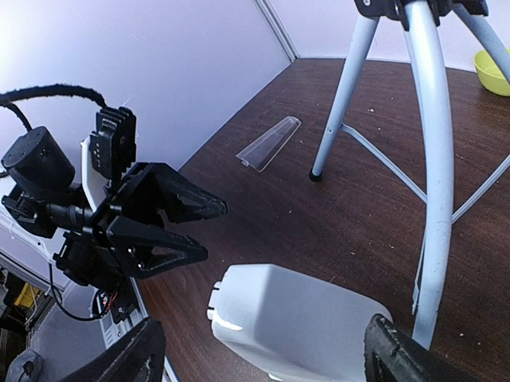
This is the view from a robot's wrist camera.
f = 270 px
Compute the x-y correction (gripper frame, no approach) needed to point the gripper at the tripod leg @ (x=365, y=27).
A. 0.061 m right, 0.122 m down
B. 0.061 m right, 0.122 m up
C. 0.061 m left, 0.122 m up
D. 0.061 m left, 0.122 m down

B.

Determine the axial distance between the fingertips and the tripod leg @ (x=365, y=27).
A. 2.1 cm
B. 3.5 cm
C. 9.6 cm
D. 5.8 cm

C.

